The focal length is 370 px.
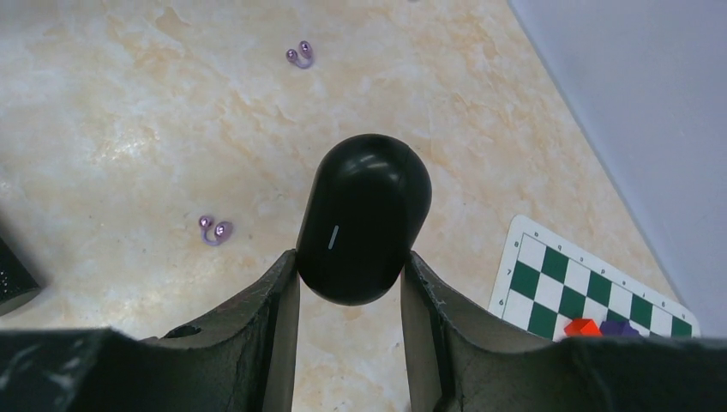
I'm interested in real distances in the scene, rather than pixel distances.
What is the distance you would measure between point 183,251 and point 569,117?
1.754 feet

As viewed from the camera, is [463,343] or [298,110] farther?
[298,110]

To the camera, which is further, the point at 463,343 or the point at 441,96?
the point at 441,96

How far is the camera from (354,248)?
0.122 metres

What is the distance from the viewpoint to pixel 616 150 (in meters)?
0.536

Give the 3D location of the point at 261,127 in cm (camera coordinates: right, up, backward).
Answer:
(-10.6, 8.5, -38.7)

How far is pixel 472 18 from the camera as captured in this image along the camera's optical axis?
524mm

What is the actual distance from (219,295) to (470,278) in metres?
0.267

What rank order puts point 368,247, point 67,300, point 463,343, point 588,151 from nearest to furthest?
point 463,343 < point 368,247 < point 67,300 < point 588,151

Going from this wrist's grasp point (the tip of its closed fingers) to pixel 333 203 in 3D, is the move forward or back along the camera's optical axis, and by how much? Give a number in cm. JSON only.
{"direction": "back", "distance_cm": 3.3}

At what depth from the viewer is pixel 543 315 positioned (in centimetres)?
44.1

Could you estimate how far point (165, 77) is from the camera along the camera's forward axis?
1.206ft

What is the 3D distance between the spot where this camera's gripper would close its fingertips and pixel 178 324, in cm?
24.6

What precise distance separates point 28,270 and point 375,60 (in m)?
0.399

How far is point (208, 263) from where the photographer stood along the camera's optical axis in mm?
340

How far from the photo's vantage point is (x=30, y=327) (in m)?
0.288

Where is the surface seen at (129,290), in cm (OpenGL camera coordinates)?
(-20.1, -7.0, -31.5)

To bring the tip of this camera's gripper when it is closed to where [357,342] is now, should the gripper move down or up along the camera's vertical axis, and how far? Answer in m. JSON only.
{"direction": "down", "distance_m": 0.111}

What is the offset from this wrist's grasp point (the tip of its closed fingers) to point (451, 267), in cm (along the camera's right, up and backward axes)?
(10.3, -4.6, -26.9)

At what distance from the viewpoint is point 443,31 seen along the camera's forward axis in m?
0.501

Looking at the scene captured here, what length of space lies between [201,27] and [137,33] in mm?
62

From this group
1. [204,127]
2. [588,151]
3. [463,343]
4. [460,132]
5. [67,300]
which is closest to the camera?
[463,343]

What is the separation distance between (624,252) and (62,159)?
0.661 metres

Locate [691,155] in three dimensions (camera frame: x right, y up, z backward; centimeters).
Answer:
(41.4, 6.7, -46.3)

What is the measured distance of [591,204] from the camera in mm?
509

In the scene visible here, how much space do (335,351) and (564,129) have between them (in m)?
0.438

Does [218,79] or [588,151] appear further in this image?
[588,151]
